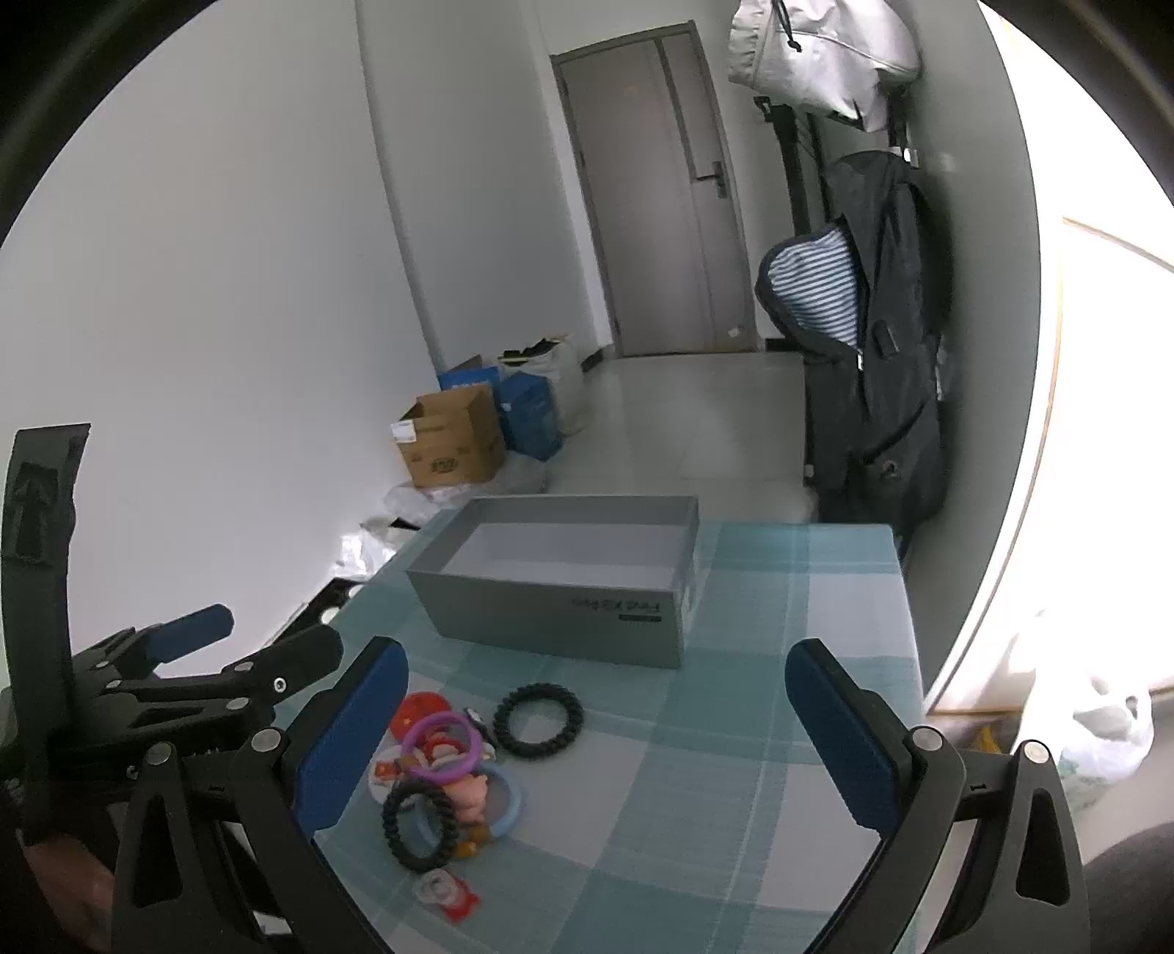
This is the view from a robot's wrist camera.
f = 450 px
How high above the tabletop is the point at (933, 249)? approximately 0.214 m
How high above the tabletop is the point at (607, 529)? approximately 0.034 m
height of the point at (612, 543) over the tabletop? approximately 0.022 m
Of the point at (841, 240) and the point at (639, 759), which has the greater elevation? the point at (841, 240)
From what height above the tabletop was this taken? approximately 0.214 m
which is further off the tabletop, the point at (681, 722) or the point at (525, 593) the point at (525, 593)
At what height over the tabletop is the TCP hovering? approximately 0.118 m
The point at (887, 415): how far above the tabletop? approximately 0.035 m
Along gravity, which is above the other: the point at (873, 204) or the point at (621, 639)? the point at (873, 204)
